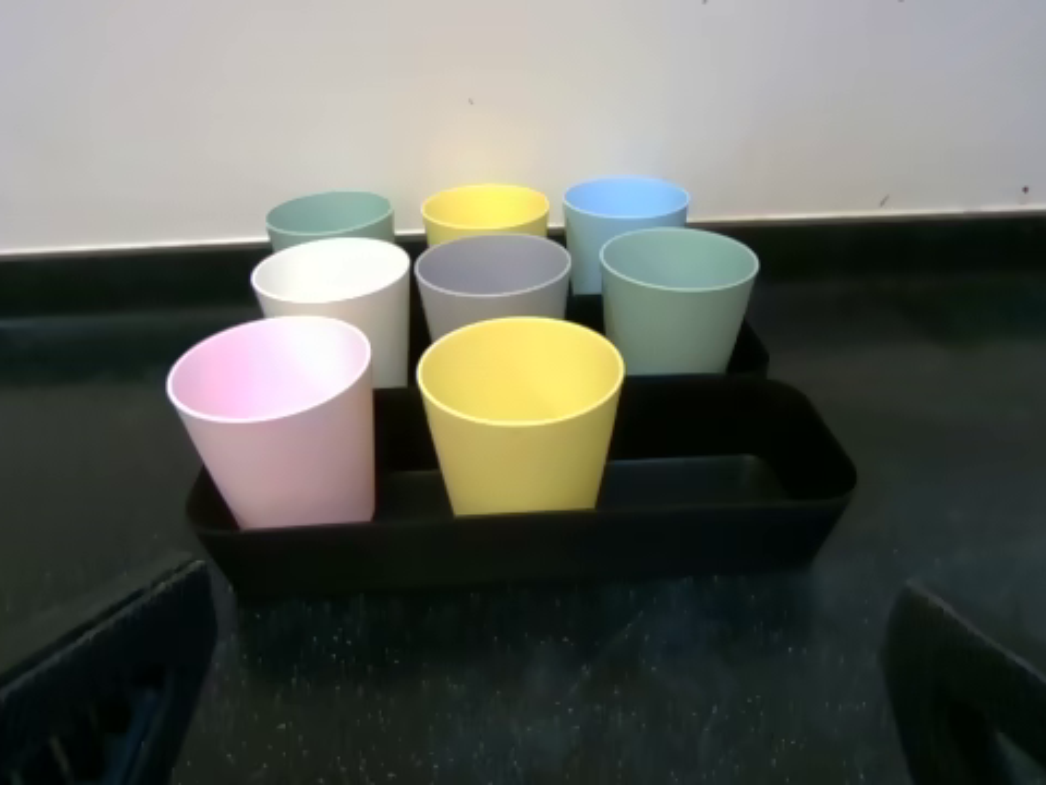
[request] Planning a pinch grasp on the pink cup at (273, 380): how wide is it (cm)?
[reply] 6.8
[request] Measure the width of the yellow cup at (519, 378) from the image. Use cm.
[reply] 6.5
